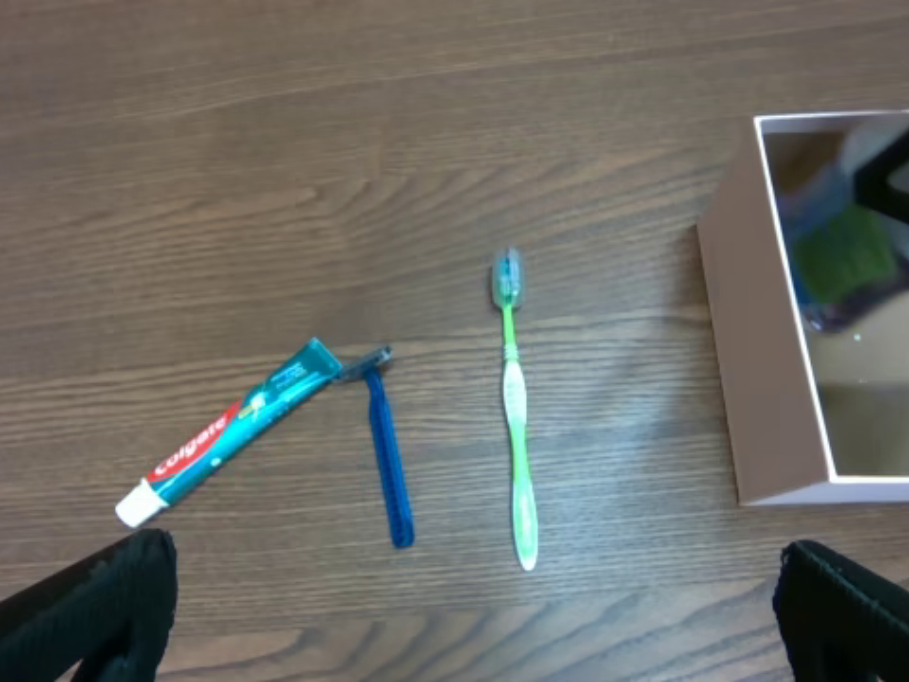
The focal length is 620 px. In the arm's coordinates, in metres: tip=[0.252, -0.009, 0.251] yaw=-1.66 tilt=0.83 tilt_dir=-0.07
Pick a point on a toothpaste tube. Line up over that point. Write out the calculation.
Toothpaste tube: pixel (231, 436)
Going straight down, the gripper lands at: (488, 575)
Offset right in the image ≈ -0.147 m
Offset up in the image ≈ 0.074 m
Image right, in the arm's axes = (cos(yaw), sin(yaw)) = (cos(-1.66), sin(-1.66)) = (-0.089, -0.996)
Image up, in the arm's axes = (-sin(yaw), cos(yaw)) = (0.996, -0.089)
Move = offset right * image right + offset up * image up = -0.147 * (-0.089, -0.996) + 0.074 * (0.996, -0.089) = (0.087, 0.140) m
Goal = tip + move = (0.252, -0.009) + (0.087, 0.140) = (0.339, 0.131) m
Length of the move = sqrt(0.087^2 + 0.140^2) = 0.165 m
Lined up before moving (within 0.02 m)? 0.165 >= 0.02, so no
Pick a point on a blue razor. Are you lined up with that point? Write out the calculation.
Blue razor: pixel (387, 465)
Going straight down, the gripper lands at: (488, 575)
Offset right in the image ≈ -0.059 m
Offset up in the image ≈ 0.060 m
Image right, in the arm's axes = (cos(yaw), sin(yaw)) = (cos(-1.66), sin(-1.66)) = (-0.089, -0.996)
Image up, in the arm's axes = (-sin(yaw), cos(yaw)) = (0.996, -0.089)
Move = offset right * image right + offset up * image up = -0.059 * (-0.089, -0.996) + 0.060 * (0.996, -0.089) = (0.065, 0.053) m
Goal = tip + move = (0.252, -0.009) + (0.065, 0.053) = (0.317, 0.044) m
Length of the move = sqrt(0.065^2 + 0.053^2) = 0.084 m
Lined up (within 0.02 m)? 0.084 >= 0.02, so no
